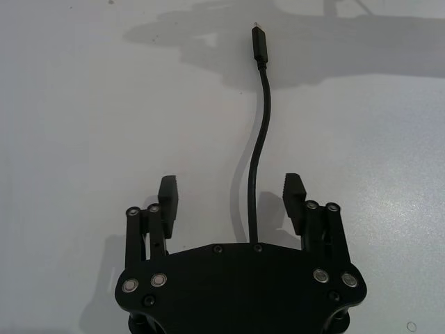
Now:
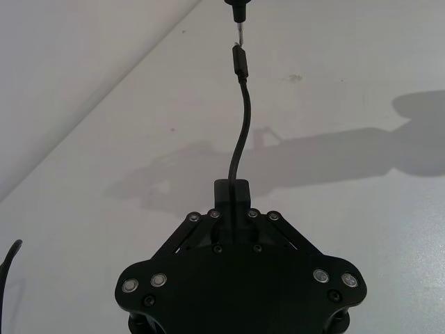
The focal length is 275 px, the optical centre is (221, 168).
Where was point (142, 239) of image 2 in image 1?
[63, 150]
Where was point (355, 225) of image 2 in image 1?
[360, 161]
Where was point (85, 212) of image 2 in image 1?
out of view
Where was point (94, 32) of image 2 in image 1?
out of view
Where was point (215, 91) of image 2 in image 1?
out of view
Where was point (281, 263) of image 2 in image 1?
on the gripper
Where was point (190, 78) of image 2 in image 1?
out of view
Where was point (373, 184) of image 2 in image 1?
[387, 111]
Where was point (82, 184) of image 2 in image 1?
out of view
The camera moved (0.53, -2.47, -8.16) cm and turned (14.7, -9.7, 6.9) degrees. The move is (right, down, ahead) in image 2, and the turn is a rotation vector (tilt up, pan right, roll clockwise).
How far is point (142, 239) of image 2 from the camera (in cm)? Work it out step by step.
In image 1: (63, 150)
Lens distortion: small
With the camera's turn undone = (63, 150) rotated by (-14.7, 9.7, -6.9) degrees = (120, 235)
Disparity in x = 120 - 142 = -22 px
Pixels from centre = 120 - 221 = -101 px
Depth = (focal length * move right - pixels from centre * move ahead) / disparity = (275 * 0.53 - (-101) * (-8.16)) / (-22) = (145.75 - 824.16) / (-22) = -678.41 / (-22) = 30.8 cm
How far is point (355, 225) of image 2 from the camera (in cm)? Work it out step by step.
In image 1: (360, 161)
Lens distortion: small
With the camera's turn undone = (360, 161) rotated by (-14.7, 9.7, -6.9) degrees = (431, 214)
Disparity in x = 431 - 355 = 76 px
Pixels from centre = 431 - 221 = 210 px
Depth = (focal length * move right - pixels from centre * move ahead) / disparity = (275 * 0.53 - 210 * (-8.16)) / 76 = (145.75 - (-1713.6)) / 76 = 1859.35 / 76 = 24.5 cm
